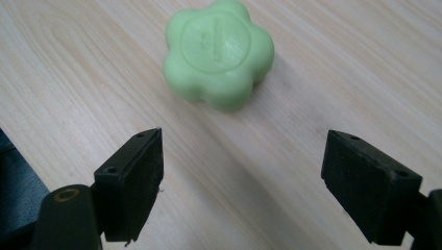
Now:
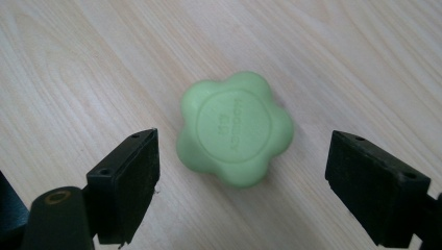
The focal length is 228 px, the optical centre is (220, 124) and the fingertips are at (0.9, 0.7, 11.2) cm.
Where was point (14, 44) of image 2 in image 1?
[10, 10]
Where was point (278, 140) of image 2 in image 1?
[259, 52]
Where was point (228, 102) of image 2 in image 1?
[209, 22]
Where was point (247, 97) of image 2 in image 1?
[226, 16]
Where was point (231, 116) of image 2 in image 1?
[212, 33]
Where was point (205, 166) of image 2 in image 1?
[191, 81]
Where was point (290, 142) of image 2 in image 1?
[271, 60]
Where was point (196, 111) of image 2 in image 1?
[179, 33]
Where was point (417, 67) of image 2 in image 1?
out of view
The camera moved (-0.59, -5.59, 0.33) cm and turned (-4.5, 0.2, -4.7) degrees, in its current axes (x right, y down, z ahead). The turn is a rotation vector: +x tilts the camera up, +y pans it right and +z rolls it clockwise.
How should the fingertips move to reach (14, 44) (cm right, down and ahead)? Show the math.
Same point in image 1: (10, 10)
Lens distortion: small
Corrected for the turn = (10, 10) rotated by (4.5, -0.2, 4.7) degrees = (10, -32)
Parallax in y = -32 - 44 = -76 px
Pixels from centre = -32 - 124 = -156 px
Depth = (focal length * move down - pixels from centre * move ahead) / parallax = (228 * (-5.59) - (-156) * 0.33) / (-76) = (-1274.52 - (-51.48)) / (-76) = -1223.04 / (-76) = 16.1 cm
Right of the camera ≈ -14.7 cm
Down from the camera ≈ -5.8 cm
Offset = (right, down, depth) - fingertips = (-14.7, -5.8, 16.1) - (0.9, 0.7, 11.2) = (-15.6, -6.5, 4.9) cm
Between the fingers? no
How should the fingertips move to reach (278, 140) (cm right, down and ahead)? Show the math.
Same point in image 1: (259, 52)
Lens distortion: small
Corrected for the turn = (259, 52) rotated by (4.5, -0.2, 4.7) degrees = (266, 35)
Parallax in y = 35 - 140 = -105 px
Pixels from centre = 35 - 124 = -89 px
Depth = (focal length * move down - pixels from centre * move ahead) / parallax = (228 * (-5.59) - (-89) * 0.33) / (-105) = (-1274.52 - (-29.37)) / (-105) = -1245.15 / (-105) = 11.9 cm
Right of the camera = (x - centre x) * depth / focal length = (278 - 220) * 11.9 / 228 = 3.0 cm
Down from the camera = (y - centre y) * depth / focal length = (140 - 124) * 11.9 / 228 = 0.8 cm
Offset = (right, down, depth) - fingertips = (3.0, 0.8, 11.9) - (0.9, 0.7, 11.2) = (2.1, 0.1, 0.7) cm
Between the fingers? maybe
